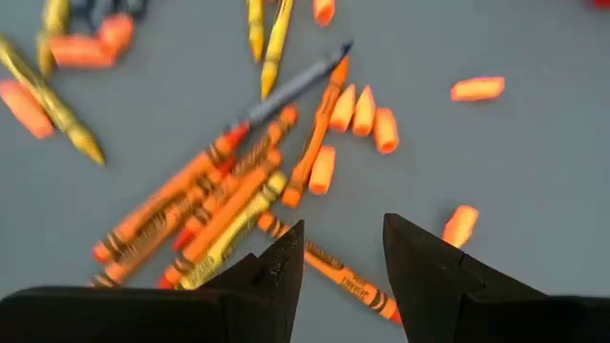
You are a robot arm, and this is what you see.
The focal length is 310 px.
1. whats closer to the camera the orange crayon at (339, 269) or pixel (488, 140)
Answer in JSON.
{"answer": "orange crayon at (339, 269)"}
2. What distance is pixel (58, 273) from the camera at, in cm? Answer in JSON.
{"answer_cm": 14.1}
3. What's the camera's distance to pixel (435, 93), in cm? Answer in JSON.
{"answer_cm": 18.6}
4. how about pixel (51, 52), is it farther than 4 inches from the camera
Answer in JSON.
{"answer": true}
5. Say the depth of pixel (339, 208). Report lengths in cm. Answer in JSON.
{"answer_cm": 16.3}
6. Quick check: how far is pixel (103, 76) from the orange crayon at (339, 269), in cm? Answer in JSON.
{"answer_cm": 16.1}
